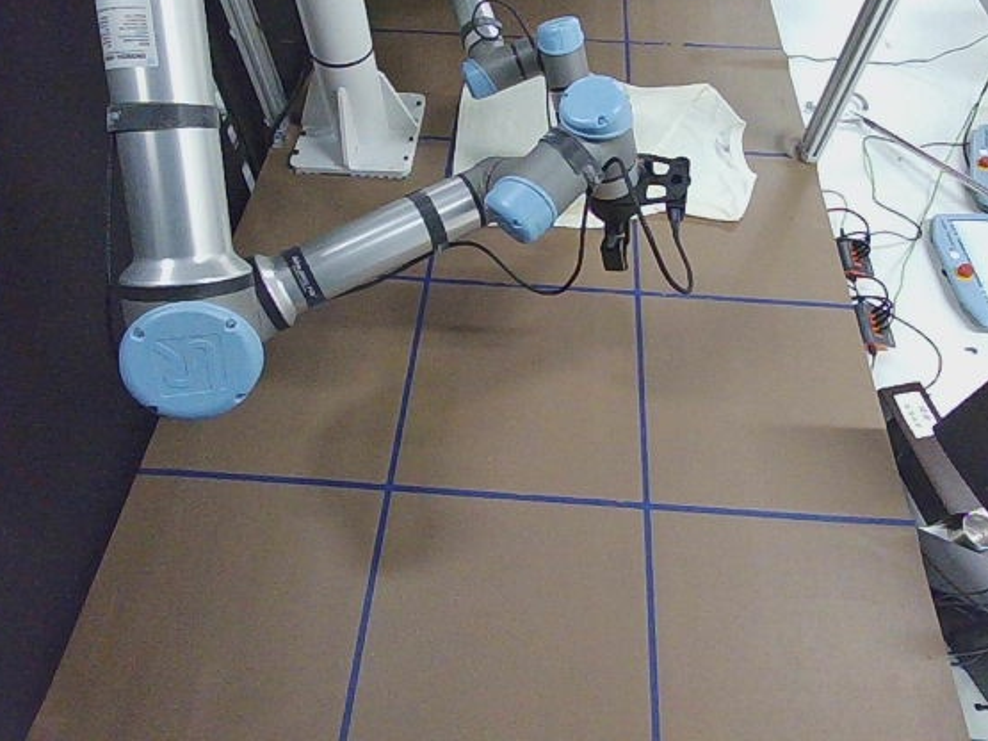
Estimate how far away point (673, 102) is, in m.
1.54
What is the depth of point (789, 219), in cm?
134.3
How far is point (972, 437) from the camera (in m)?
0.95
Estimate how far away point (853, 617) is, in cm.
91.4
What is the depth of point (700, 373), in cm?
113.8
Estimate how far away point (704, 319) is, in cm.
119.7
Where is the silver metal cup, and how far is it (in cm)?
(978, 524), 106.9 cm
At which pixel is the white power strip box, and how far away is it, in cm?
(914, 407), 113.9 cm
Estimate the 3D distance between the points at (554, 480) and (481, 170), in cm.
49.7
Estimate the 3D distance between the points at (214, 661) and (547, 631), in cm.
45.0
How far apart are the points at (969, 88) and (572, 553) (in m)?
1.67
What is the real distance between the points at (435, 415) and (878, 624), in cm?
70.8
